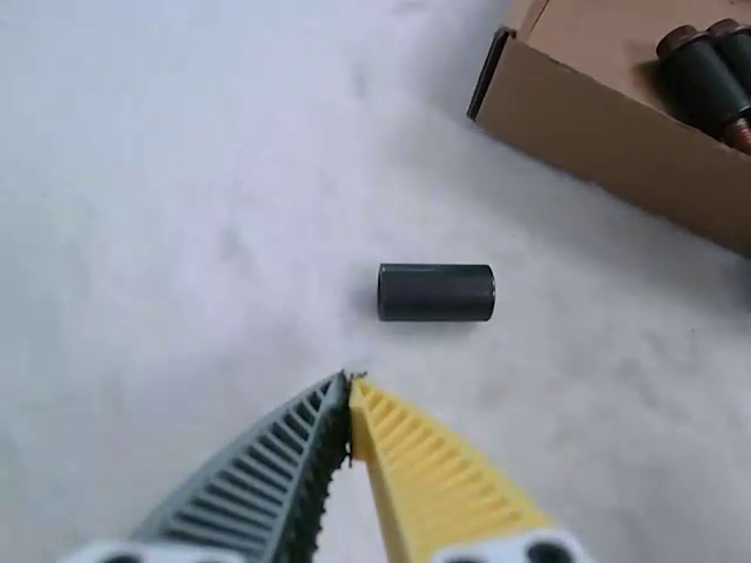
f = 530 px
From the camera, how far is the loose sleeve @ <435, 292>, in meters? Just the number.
0.156
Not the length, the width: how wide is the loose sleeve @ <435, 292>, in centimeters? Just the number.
1.7
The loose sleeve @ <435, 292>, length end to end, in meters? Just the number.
0.035
